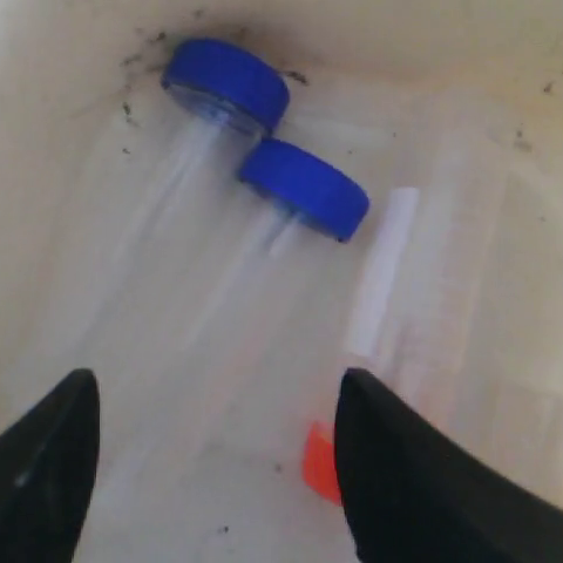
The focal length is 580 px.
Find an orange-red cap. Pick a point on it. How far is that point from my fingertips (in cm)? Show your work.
Where the fingertips would meet: at (219, 411), depth ≈ 12.0 cm
Orange-red cap: at (320, 463), depth ≈ 16.1 cm
Ahead = object depth - fingertip depth = 16.1 - 12.0 = 4.1 cm
Right of the fingertips ≈ 2.8 cm
Down from the fingertips ≈ 2.5 cm
Straight-line distance = √(ahead² + right² + down²) = √(4.1² + 2.8² + 2.5²) = 5.6 cm
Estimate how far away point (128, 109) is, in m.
0.169
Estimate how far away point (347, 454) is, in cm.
11.0
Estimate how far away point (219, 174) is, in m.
0.169
